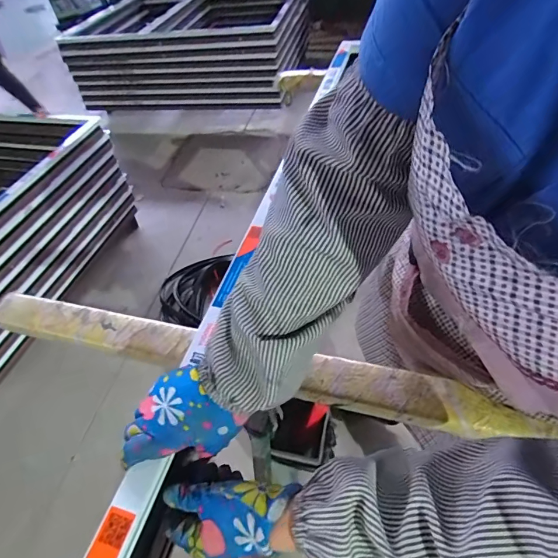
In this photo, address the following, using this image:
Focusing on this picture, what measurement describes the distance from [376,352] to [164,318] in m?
1.207

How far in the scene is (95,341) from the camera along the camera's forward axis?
22.05 inches

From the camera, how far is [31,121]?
1.807m

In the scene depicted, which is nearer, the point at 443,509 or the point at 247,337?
the point at 443,509

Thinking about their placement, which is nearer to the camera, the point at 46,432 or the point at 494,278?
the point at 494,278

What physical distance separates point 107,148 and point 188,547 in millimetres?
1745

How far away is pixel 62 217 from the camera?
1504mm

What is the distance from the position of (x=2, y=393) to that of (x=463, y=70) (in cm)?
163.9

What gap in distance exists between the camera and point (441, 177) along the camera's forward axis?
0.222 metres

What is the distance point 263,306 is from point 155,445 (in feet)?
0.529

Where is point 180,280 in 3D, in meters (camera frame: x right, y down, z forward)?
(-0.470, 0.006, 1.836)

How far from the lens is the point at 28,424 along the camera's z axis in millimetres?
1425

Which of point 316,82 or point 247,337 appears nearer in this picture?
point 247,337

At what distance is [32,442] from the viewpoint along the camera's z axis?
4.698 feet

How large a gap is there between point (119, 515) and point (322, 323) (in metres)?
0.246

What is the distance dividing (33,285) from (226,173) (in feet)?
4.778

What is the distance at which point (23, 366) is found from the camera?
4.529ft

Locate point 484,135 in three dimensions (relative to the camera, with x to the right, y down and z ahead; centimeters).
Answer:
(11.0, -7.7, 21.5)

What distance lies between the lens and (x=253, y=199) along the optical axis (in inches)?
92.12

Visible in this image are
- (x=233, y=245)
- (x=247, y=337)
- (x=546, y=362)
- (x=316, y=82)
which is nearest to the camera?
(x=546, y=362)

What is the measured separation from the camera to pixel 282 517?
0.319 m

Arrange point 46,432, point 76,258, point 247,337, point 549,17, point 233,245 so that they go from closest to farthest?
point 549,17 → point 247,337 → point 46,432 → point 76,258 → point 233,245

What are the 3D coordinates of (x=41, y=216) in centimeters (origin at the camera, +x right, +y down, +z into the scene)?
(-87.0, -22.8, 139.9)
